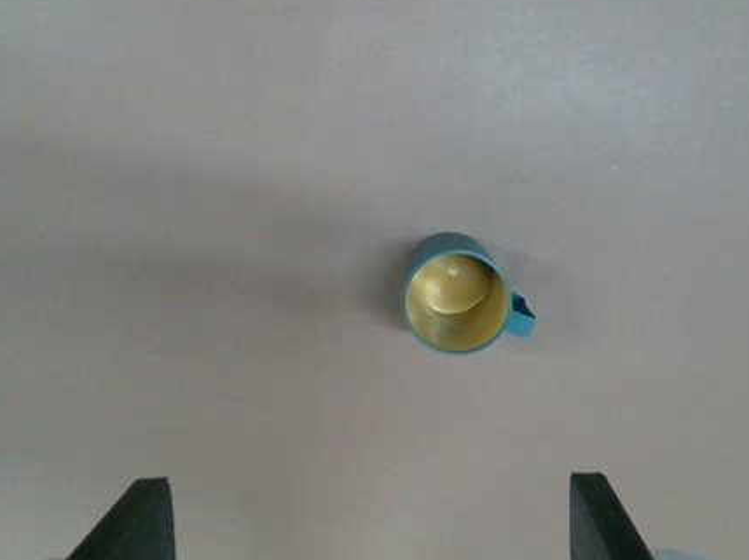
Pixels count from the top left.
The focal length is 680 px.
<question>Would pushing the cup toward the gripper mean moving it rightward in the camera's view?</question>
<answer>No</answer>
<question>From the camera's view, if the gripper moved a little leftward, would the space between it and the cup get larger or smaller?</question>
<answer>Larger</answer>
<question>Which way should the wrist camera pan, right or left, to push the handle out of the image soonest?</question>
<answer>Left</answer>
